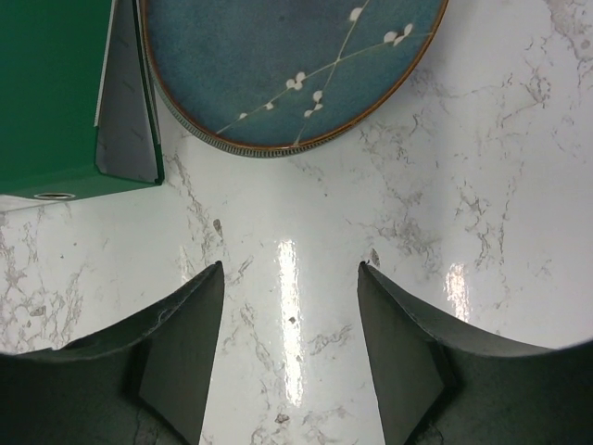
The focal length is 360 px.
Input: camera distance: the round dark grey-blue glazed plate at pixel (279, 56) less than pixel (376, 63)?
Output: No.
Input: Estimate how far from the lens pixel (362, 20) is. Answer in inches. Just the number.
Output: 9.1
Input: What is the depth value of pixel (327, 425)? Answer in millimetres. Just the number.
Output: 274
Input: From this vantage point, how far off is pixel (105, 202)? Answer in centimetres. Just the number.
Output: 33.9
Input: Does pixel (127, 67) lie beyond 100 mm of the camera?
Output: Yes.
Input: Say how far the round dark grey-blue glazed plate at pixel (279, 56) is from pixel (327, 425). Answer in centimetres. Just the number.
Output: 27.5
